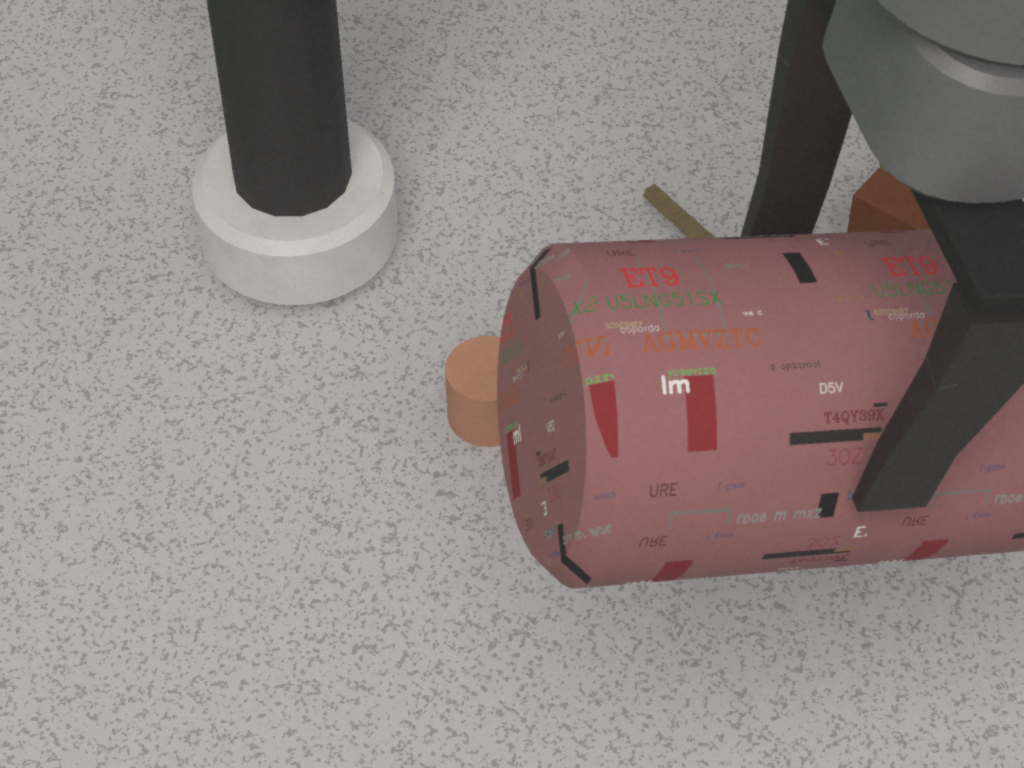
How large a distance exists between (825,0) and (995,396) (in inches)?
4.28

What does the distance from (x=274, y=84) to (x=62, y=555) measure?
0.177 metres

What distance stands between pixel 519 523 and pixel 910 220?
0.275m

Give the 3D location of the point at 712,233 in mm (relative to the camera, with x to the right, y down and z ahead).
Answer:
(77, -58, 850)

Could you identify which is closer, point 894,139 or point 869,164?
point 894,139

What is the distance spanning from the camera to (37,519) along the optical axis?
76.8 cm

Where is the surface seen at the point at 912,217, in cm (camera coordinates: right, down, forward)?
(14.6, -6.1, 80.5)

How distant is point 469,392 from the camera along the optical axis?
76.8 cm

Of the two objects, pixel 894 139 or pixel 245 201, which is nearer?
pixel 894 139

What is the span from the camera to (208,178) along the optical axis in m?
0.822

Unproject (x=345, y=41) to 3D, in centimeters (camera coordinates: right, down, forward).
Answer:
(-6.9, -14.2, 91.9)

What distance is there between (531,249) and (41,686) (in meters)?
0.251

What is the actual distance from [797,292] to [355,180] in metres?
0.304

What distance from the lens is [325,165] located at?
0.796 meters

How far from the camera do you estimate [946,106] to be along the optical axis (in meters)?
0.475

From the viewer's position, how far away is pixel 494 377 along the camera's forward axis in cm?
77.3

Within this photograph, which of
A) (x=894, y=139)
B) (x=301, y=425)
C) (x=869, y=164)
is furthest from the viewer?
(x=869, y=164)

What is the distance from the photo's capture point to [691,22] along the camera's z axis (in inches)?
36.41

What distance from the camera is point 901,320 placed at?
55.3 cm

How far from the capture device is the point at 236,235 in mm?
806

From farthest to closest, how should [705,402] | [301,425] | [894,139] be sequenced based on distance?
1. [301,425]
2. [705,402]
3. [894,139]

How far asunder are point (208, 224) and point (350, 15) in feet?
0.517
